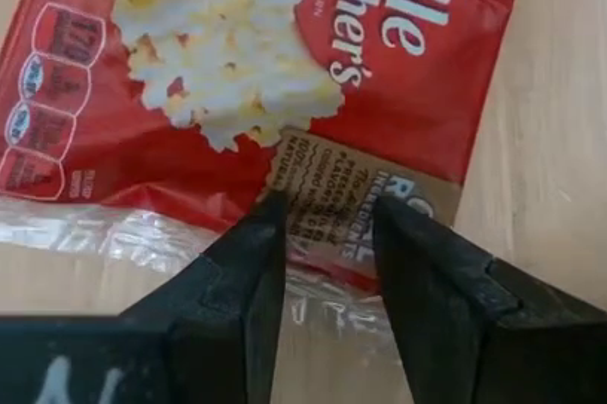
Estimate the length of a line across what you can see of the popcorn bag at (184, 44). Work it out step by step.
True span ≈ 10.6 cm
Edges: (12, 22), (487, 83)
Span in pixels = sqrt((487 - 12)^2 + (83 - 22)^2) = 479 px
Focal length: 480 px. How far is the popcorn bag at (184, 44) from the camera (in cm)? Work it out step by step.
Distance from the camera = focal length * true span / span in pixels = 480 * 10.6 / 479 = 10.6 cm
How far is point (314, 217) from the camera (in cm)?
10.4
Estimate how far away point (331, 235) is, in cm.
10.4
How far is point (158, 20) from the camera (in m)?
0.103
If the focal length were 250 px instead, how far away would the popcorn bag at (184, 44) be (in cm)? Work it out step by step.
Distance from the camera = focal length * true span / span in pixels = 250 * 10.6 / 479 = 5.5 cm
